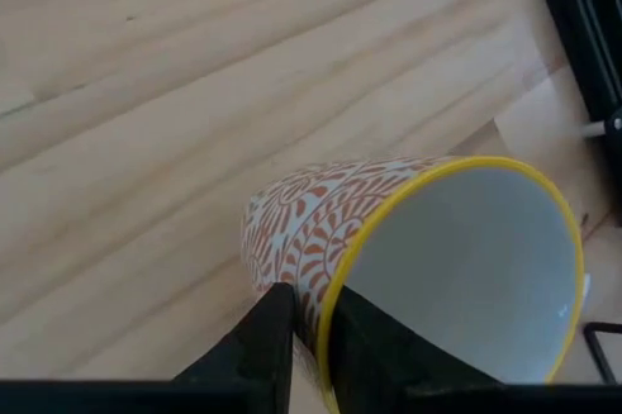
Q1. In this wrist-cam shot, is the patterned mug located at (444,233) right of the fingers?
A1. Yes

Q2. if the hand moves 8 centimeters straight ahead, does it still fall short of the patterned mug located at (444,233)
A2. No

